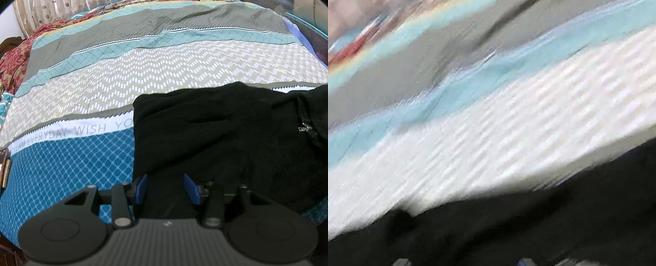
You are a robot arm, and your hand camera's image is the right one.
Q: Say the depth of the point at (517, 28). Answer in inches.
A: about 25.2 in
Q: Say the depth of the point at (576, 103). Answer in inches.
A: about 15.6 in
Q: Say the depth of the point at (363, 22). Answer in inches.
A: about 55.8 in
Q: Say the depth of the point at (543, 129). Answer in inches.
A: about 15.2 in
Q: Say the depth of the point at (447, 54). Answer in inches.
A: about 27.5 in
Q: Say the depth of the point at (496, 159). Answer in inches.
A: about 15.0 in
